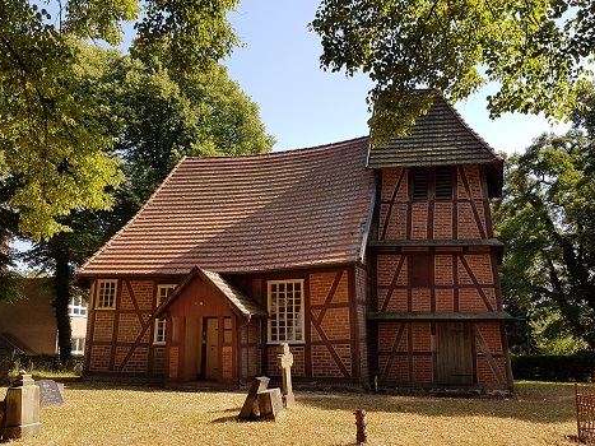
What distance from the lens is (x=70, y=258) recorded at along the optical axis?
25675 millimetres

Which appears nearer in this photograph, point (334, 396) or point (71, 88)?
point (71, 88)

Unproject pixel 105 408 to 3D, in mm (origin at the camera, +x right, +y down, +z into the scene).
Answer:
(-4059, 3911, 11226)

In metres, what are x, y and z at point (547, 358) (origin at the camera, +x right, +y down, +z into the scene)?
(11.97, 6.51, 26.23)

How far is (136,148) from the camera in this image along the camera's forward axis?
2804cm

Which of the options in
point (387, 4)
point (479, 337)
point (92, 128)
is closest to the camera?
point (387, 4)

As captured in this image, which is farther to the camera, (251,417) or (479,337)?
(479,337)

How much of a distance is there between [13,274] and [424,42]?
24.5m

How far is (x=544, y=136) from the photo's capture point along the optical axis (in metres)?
27.7

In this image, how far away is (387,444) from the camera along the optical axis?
26.3ft

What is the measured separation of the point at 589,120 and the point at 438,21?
15462 millimetres

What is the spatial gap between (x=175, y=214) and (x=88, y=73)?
10.9 meters

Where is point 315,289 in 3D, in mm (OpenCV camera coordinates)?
(541, 2052, 16526)

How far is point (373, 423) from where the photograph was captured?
31.8 ft

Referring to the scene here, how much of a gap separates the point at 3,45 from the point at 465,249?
13.9 m

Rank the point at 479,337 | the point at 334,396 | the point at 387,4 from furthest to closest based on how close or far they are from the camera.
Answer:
the point at 479,337 > the point at 334,396 > the point at 387,4

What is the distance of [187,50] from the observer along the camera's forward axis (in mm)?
9404

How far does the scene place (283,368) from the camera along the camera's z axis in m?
11.8

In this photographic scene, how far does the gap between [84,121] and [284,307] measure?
30.0 feet

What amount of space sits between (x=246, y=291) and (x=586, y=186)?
1619 cm

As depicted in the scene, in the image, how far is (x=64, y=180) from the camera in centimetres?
1020

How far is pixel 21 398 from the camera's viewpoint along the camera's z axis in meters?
8.22
